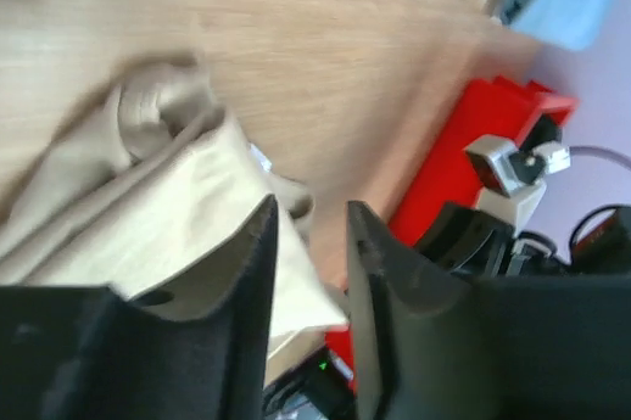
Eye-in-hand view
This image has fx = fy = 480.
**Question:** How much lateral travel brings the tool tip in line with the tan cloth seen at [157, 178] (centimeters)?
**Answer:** Left: 6.7 cm

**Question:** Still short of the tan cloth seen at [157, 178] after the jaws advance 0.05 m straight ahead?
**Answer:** No

